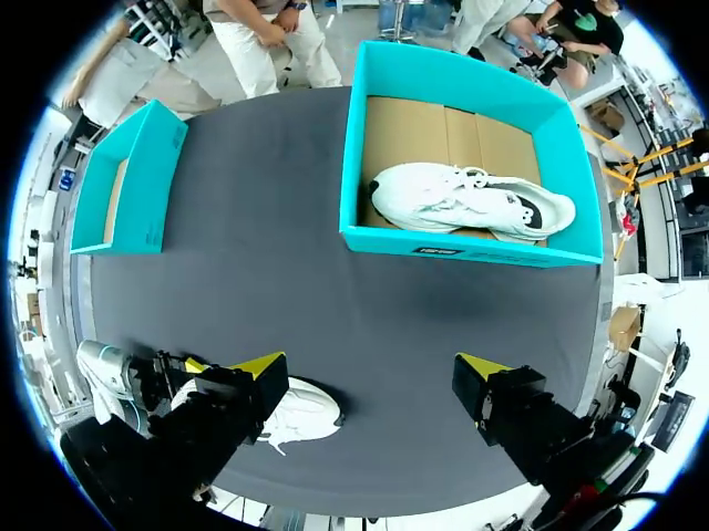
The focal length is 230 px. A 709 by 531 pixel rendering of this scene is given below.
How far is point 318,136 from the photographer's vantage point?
0.34m

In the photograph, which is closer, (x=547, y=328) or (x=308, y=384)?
(x=308, y=384)

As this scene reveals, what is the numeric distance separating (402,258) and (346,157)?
18.1 centimetres

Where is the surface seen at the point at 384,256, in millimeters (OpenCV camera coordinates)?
(19, -24, 343)

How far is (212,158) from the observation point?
33.3 centimetres

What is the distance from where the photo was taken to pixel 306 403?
28.5cm

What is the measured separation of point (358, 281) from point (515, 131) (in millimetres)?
441

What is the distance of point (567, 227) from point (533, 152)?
0.597 ft

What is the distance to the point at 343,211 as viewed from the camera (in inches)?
7.95

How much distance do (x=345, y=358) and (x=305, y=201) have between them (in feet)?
0.82

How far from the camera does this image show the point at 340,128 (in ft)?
1.12

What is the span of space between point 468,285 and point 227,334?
1.340 ft

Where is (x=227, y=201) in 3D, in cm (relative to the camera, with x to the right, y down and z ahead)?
(-25.0, -12.2, 33.4)

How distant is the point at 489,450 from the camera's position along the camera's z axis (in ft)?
1.15

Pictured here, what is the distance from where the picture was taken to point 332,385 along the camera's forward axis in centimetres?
33.9

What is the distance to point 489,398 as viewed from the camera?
0.07 meters

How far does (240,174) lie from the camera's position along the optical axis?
335 millimetres

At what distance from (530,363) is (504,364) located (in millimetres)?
68

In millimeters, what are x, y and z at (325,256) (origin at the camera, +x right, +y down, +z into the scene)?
(-70, -24, 340)

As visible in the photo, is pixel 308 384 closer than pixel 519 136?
Yes
